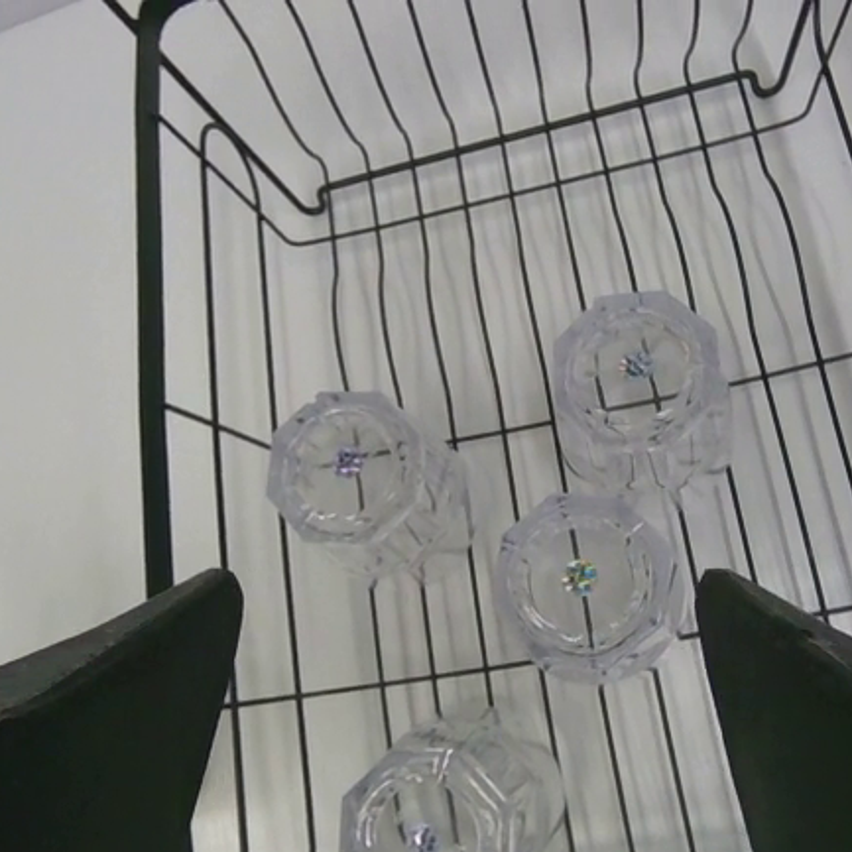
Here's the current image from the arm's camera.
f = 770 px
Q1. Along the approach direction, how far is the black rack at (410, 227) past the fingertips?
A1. 32.4 cm along the approach axis.

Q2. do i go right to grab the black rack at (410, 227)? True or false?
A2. False.

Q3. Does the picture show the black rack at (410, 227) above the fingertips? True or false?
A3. True.

